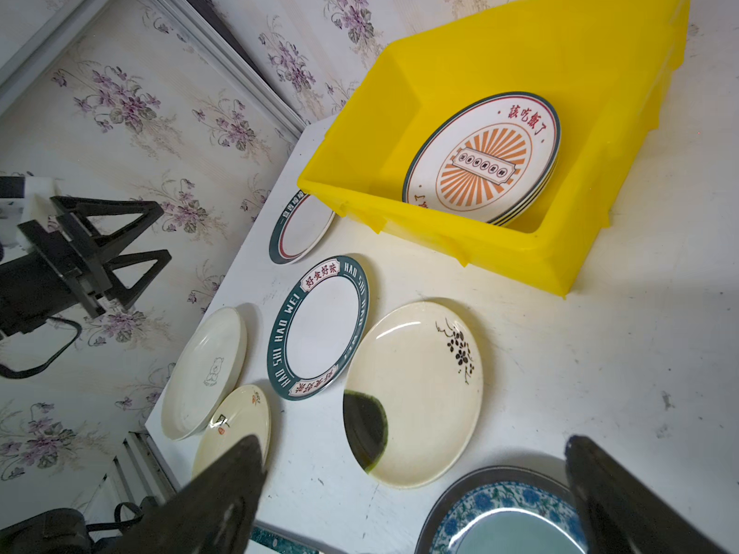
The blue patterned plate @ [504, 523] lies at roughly 213 millimetres from the camera.
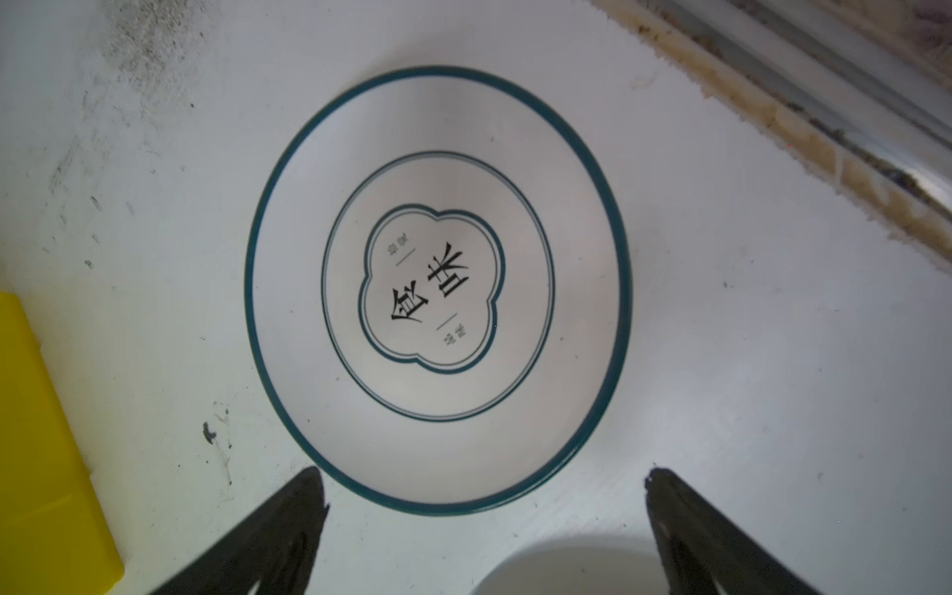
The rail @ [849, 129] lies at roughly 133 millimetres from the camera.
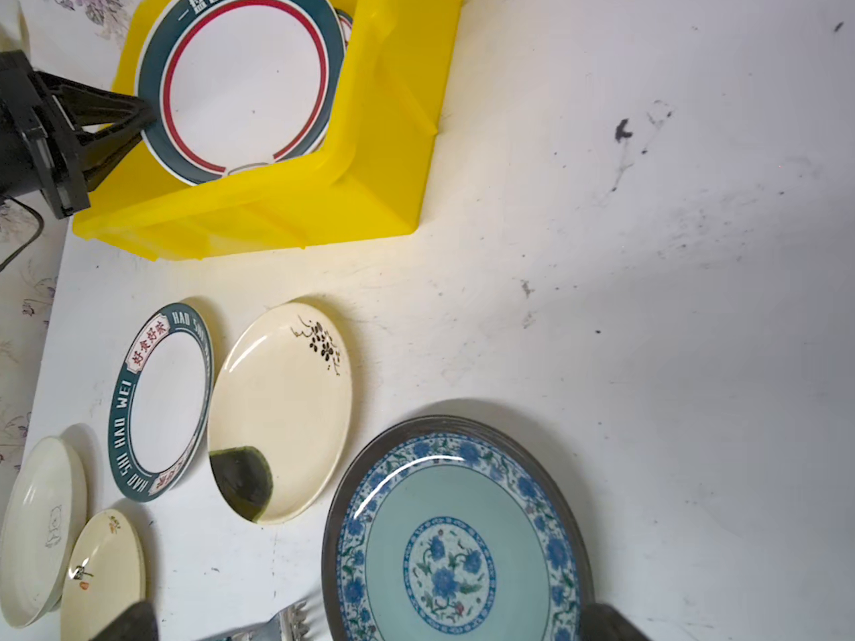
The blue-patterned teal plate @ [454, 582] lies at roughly 238 millimetres from the camera.
